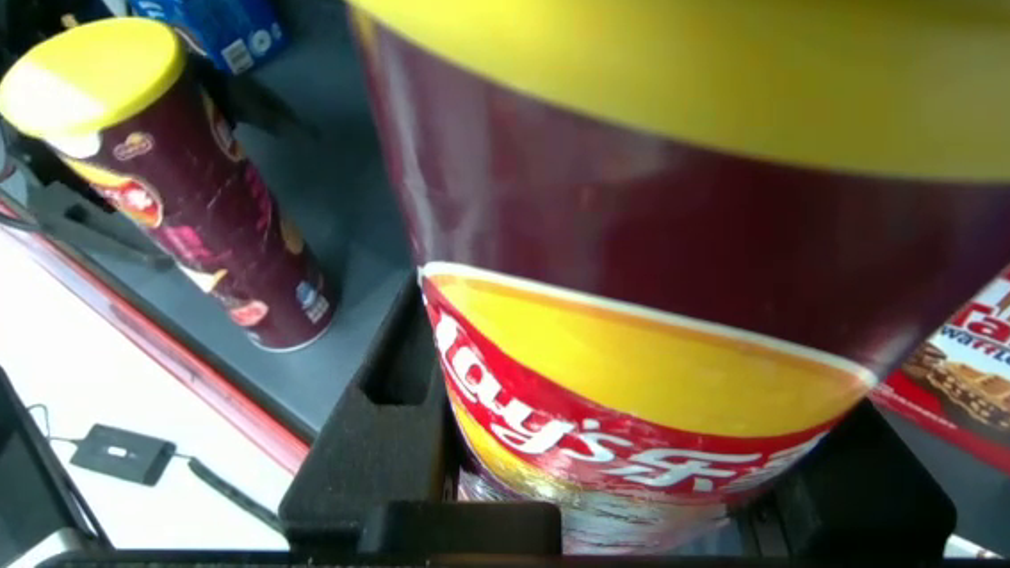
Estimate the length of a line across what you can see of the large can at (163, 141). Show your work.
Actual size ≈ 15.5 cm
Edges: (51, 40), (328, 290)
Size in pixels = sqrt((328 - 51)^2 + (290 - 40)^2) = 373 px
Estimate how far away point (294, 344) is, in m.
0.307
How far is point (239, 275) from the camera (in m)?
0.255
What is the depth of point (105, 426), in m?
1.203
